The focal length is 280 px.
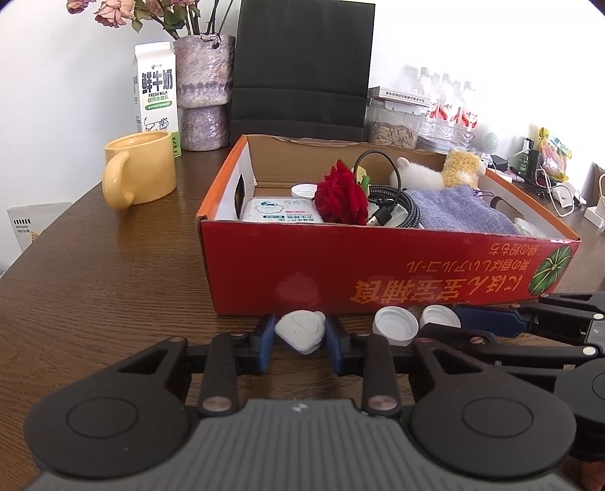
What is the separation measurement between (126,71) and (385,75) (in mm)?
616

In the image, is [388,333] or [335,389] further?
[388,333]

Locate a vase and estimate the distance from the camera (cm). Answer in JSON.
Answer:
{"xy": [204, 94], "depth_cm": 44.1}

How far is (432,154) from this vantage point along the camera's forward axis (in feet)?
1.125

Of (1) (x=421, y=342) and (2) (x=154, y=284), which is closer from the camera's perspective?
(1) (x=421, y=342)

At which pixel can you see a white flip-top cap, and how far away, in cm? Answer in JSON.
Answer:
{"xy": [301, 331], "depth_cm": 15.2}

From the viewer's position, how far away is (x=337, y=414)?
0.182ft

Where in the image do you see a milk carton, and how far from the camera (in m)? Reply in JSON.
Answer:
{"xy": [157, 94], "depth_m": 0.394}

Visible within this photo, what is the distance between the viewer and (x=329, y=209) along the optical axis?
20.9cm

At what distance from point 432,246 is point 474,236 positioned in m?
0.031

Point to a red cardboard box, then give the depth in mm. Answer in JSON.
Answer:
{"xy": [378, 264], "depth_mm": 156}

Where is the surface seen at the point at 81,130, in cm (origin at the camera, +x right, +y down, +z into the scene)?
(-59.2, -33.0, 53.7)

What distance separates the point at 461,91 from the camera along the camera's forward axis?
0.526 m

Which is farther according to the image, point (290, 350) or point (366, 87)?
point (366, 87)

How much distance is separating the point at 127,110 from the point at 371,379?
0.747 metres

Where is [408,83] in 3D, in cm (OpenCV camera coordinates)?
(25.5, -39.9, 54.5)

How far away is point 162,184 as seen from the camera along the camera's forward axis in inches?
12.54

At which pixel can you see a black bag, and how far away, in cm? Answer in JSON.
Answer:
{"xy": [303, 68], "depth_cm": 43.8}

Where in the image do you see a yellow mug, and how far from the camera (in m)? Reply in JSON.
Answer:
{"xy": [138, 172], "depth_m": 0.285}

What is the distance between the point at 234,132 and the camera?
1.637 ft

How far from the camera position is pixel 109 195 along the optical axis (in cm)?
24.5

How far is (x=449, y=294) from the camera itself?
0.180m
